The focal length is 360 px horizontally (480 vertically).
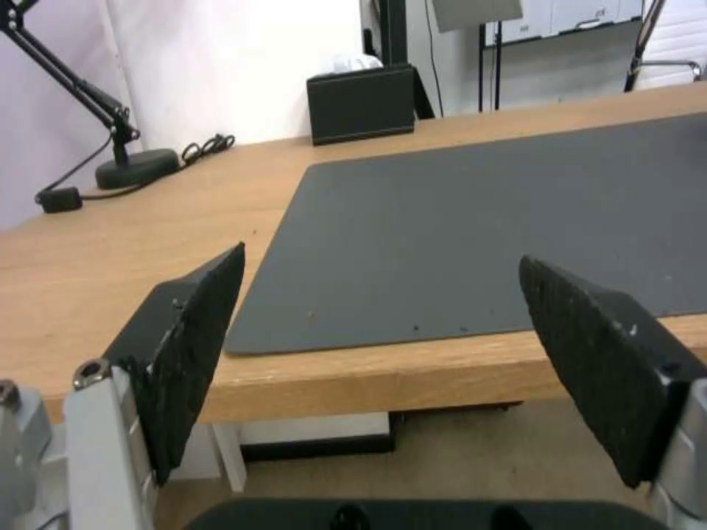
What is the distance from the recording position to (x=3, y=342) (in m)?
0.27

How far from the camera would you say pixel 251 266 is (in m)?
0.32

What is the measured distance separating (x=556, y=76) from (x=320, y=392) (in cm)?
331.7

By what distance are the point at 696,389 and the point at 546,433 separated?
121.3 centimetres

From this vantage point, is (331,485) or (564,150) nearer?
(564,150)

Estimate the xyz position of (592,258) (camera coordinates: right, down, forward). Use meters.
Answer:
(0.173, -0.003, 0.256)

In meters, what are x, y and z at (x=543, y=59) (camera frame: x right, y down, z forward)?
(1.498, -1.216, 2.798)

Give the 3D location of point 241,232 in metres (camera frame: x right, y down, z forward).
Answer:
(-0.121, -0.026, 0.388)

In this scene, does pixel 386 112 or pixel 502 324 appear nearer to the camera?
pixel 502 324

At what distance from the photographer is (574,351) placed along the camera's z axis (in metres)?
0.10

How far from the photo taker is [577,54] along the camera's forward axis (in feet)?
9.11

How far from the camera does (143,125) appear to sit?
0.83 m

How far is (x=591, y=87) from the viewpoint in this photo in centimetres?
284.1

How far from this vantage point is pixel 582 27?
2.53 m

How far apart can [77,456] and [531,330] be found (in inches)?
8.32

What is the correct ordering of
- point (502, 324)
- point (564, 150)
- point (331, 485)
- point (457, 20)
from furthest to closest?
point (457, 20) → point (331, 485) → point (564, 150) → point (502, 324)

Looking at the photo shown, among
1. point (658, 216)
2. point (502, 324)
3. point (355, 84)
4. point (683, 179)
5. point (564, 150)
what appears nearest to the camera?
point (502, 324)

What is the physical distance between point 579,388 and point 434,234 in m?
0.23

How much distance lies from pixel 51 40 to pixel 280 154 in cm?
53.0

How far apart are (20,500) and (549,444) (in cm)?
124.5

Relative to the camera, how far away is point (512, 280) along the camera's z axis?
247 millimetres

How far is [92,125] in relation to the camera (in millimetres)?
794

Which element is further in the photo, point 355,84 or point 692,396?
point 355,84
